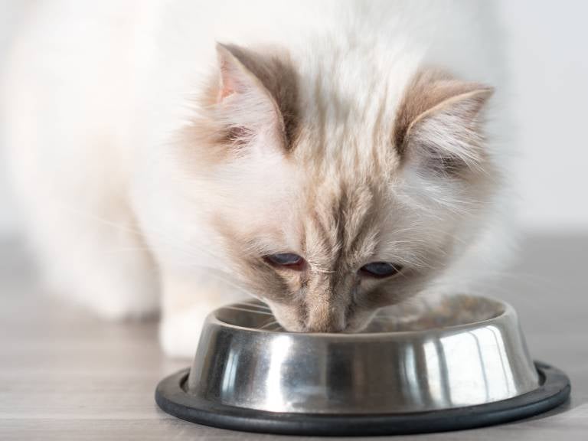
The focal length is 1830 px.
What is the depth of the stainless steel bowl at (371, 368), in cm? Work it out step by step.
Opposite edges: (155, 389), (568, 376)
Actual span ~ 18.6 cm
Apparent span = sqrt((568 - 155)**2 + (389 - 376)**2) = 413 px
Distance = focal length * actual span / apparent span = 1830 * 18.6 / 413 = 82.4 cm
